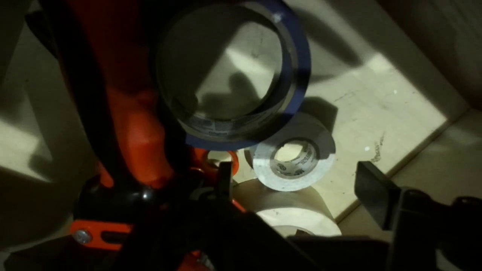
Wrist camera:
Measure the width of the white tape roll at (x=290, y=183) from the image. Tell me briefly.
6.1cm, roughly.
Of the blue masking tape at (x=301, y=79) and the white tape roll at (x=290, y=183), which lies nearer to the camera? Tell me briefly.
Going with the blue masking tape.
